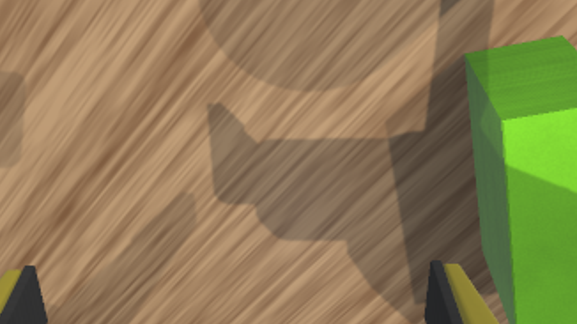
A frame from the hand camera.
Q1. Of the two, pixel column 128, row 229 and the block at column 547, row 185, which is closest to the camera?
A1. The block at column 547, row 185.

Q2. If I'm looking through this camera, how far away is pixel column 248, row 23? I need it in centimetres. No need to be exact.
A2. About 22 centimetres.

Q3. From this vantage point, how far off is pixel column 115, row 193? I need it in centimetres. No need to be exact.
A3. About 25 centimetres.

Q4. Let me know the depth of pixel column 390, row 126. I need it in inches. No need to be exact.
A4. About 9 inches.

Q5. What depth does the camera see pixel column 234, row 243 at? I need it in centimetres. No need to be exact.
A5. About 26 centimetres.

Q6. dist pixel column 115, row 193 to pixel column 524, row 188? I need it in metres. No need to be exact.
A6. About 0.15 metres.

